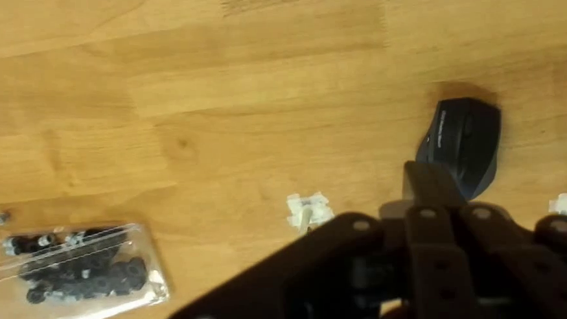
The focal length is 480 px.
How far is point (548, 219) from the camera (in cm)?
12.5
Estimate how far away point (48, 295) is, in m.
0.542
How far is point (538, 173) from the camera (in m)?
0.432
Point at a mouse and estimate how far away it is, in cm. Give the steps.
Location: (468, 131)
Edge pixels: (428, 129), (496, 159)
Size in the image = √((496 - 428)² + (159 - 129)²) = 74 px
Physical size ≈ 6.2 cm
Distance from the camera = focal length · physical size / size in the image = 480 · 6.2 / 74 = 40.2 cm
